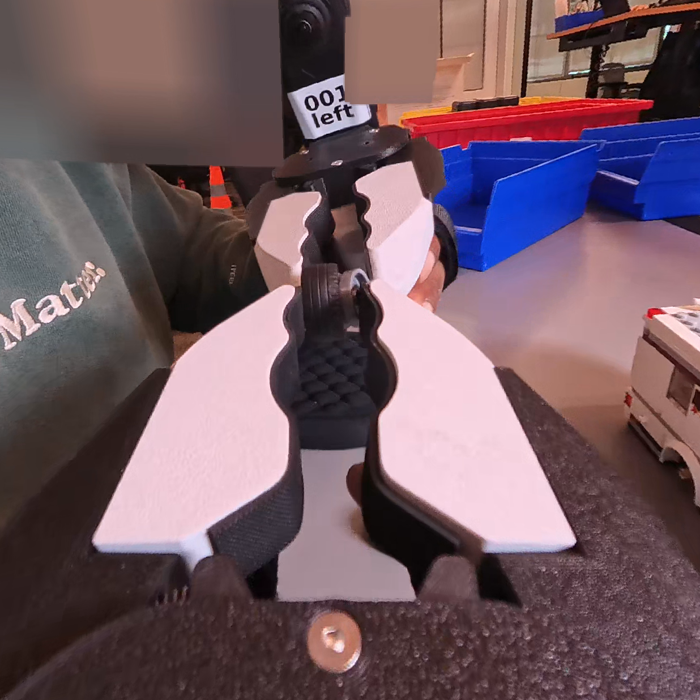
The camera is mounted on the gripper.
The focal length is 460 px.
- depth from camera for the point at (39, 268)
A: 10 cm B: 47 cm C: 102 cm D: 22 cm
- D
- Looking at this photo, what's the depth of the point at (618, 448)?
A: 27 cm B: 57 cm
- A
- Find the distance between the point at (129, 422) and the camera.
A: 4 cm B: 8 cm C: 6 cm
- B
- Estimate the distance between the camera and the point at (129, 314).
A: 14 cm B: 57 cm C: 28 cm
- C
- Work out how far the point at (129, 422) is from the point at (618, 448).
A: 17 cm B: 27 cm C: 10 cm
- B
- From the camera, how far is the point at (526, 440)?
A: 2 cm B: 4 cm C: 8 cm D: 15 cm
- C
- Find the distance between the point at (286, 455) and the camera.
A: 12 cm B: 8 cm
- B
